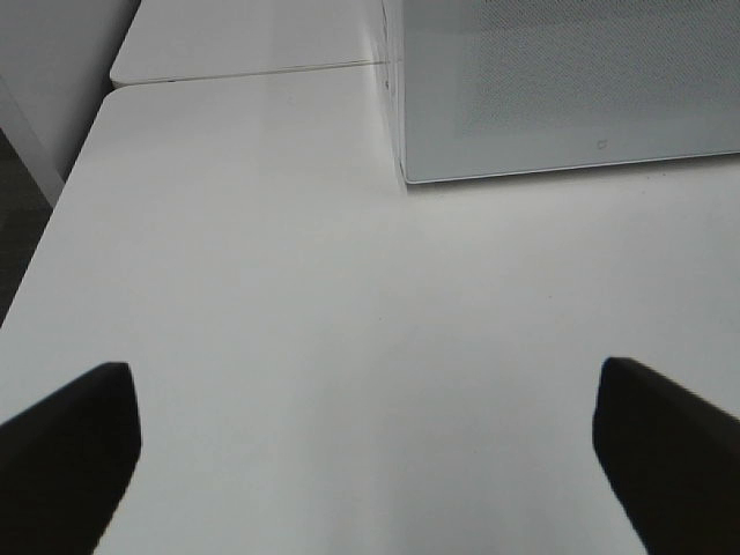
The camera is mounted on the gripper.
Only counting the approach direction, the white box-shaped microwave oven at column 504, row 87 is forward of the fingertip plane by 35.4 centimetres.
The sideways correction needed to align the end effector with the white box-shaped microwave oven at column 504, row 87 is 11.0 centimetres to the right.
